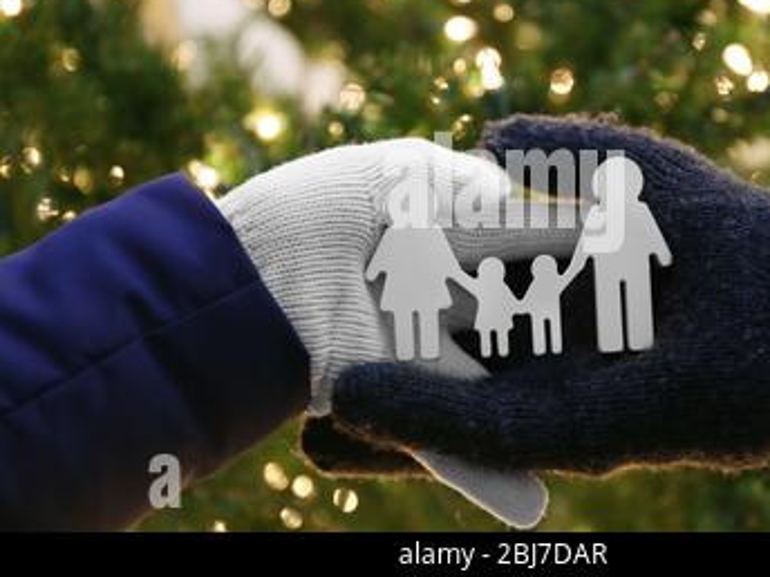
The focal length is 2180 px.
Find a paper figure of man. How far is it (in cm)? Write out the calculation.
Location: (621, 256)
Edge pixels: (616, 157), (625, 347)
Span in the image = √((625 − 616)² + (347 − 157)²) = 190 px
Real span ≈ 7.0 cm
Distance = focal length × real span / span in the image = 2180 × 7.0 / 190 = 80.3 cm
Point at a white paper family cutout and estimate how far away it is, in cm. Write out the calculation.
Location: (495, 300)
Edge pixels: (368, 280), (670, 260)
Span in the image = √((670 − 368)² + (280 − 260)²) = 303 px
Real span ≈ 11.1 cm
Distance = focal length × real span / span in the image = 2180 × 11.1 / 303 = 79.9 cm
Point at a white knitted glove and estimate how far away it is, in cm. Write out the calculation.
Location: (343, 233)
Edge pixels: (258, 269), (571, 233)
Span in the image = √((571 − 258)² + (269 − 233)²) = 315 px
Real span ≈ 11.5 cm
Distance = focal length × real span / span in the image = 2180 × 11.5 / 315 = 79.6 cm
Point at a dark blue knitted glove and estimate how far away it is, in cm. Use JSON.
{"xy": [701, 363], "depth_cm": 78.0}
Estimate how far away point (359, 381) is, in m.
0.778
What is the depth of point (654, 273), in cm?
81.3
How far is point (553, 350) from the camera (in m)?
0.805
